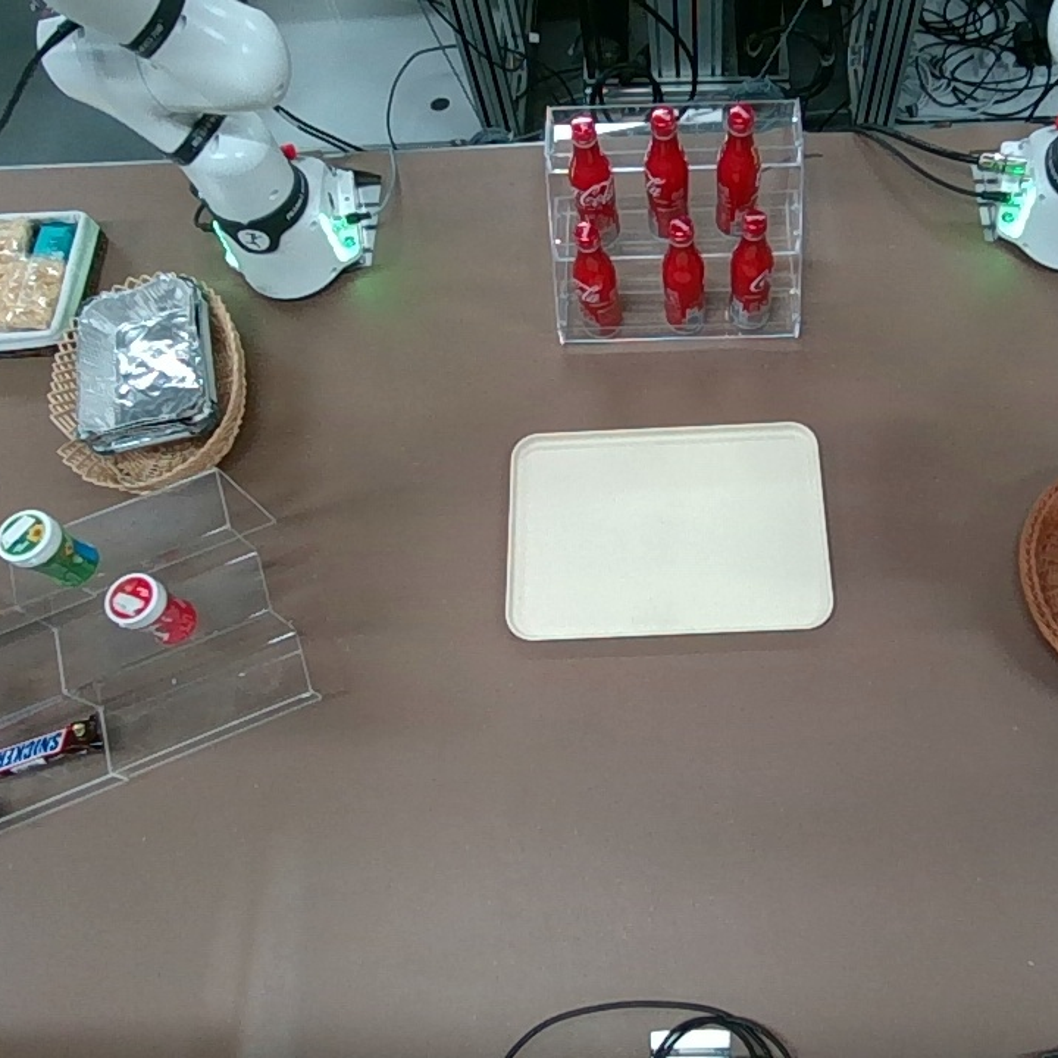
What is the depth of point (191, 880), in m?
1.02
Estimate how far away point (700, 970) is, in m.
0.96
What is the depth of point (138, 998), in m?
0.98
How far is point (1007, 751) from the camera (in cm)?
103.3
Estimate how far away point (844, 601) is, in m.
1.10
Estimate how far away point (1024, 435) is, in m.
1.17
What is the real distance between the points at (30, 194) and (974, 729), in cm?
146.0
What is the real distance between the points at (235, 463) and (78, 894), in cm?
50.9
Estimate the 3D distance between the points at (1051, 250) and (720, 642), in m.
0.67
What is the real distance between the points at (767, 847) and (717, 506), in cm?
39.0
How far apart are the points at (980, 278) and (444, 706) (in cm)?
85.9
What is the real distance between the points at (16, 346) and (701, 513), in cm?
91.7
